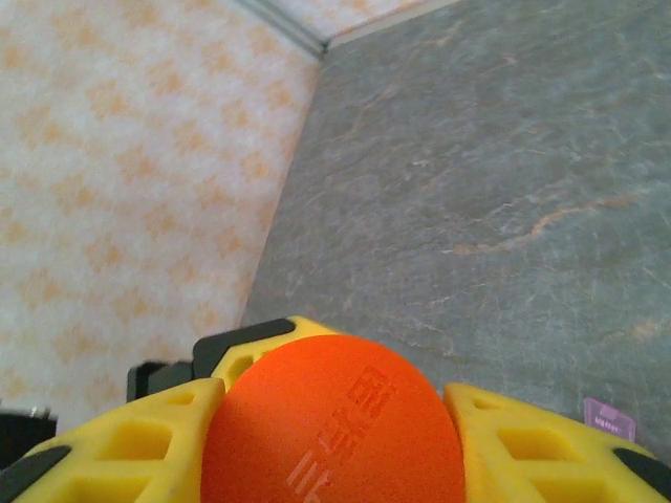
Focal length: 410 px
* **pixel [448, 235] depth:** 42.8 centimetres
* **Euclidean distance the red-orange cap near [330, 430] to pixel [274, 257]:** 60.4 centimetres
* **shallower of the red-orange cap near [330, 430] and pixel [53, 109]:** the red-orange cap near [330, 430]
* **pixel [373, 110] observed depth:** 57.8 centimetres
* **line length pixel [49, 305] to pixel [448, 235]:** 56.0 centimetres
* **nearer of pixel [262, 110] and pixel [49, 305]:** pixel [49, 305]
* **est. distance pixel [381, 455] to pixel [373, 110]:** 55.8 centimetres
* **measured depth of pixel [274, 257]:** 66.8 centimetres
